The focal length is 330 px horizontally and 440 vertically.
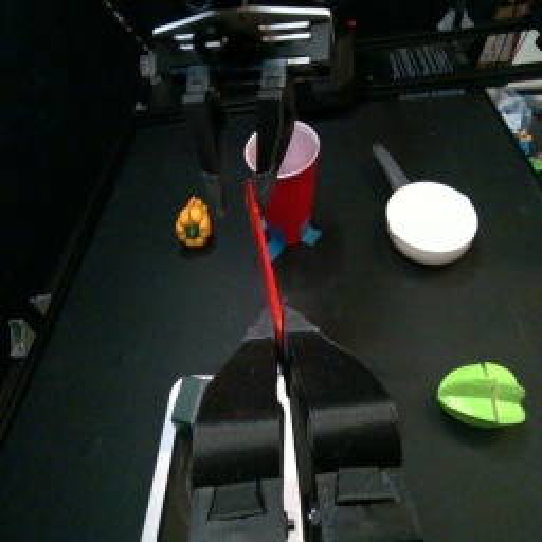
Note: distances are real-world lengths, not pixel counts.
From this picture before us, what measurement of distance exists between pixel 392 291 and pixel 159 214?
41.7 centimetres

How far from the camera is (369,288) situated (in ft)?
1.565

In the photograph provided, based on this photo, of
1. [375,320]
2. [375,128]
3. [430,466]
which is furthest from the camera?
[375,128]

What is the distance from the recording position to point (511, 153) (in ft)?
1.925

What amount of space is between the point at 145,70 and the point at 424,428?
0.910m

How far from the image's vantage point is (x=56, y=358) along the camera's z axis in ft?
1.575

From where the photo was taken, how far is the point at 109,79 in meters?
0.731

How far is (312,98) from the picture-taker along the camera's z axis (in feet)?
2.315

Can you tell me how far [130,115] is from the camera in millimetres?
792

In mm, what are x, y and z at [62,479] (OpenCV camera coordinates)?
(-251, 185, 393)

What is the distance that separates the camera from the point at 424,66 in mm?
772

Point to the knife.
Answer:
(263, 255)

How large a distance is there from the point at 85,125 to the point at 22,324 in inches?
12.78

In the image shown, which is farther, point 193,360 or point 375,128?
point 375,128

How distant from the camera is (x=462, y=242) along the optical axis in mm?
451

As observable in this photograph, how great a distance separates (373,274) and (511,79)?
529 mm

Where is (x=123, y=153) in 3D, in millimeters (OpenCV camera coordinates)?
(-328, -199, 731)

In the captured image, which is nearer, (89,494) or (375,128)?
(89,494)
